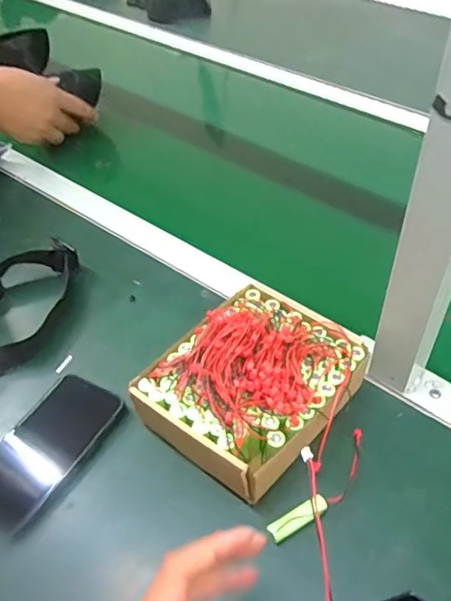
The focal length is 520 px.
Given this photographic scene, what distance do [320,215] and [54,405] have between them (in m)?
1.221

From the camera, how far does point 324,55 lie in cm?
156.8

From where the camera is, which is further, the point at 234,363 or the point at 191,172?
the point at 191,172

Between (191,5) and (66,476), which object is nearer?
(66,476)

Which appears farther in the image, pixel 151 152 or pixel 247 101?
pixel 247 101

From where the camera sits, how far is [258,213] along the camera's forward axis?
1.454 m

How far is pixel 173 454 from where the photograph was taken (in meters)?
0.433

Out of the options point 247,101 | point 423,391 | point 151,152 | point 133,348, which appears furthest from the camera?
point 247,101

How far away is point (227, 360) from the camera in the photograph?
42.1 cm

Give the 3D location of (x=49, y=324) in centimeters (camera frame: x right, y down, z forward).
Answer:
(-17.6, 2.8, 54.2)

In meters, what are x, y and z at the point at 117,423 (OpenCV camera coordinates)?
(-0.095, 0.111, 0.456)

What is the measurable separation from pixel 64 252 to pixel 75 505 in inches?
11.46

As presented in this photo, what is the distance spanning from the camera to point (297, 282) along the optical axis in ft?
5.160

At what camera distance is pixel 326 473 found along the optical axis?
1.351ft

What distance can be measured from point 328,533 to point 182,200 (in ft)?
3.296

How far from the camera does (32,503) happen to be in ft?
1.350

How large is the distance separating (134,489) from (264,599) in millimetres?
138

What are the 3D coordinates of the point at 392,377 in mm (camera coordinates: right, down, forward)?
(152, 72, 463)

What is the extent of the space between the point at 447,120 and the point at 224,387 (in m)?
0.228

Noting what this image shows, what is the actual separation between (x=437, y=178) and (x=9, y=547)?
0.413 meters

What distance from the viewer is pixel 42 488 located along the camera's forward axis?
1.369ft

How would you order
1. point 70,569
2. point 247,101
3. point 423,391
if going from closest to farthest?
1. point 70,569
2. point 423,391
3. point 247,101

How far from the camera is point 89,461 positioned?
431 mm
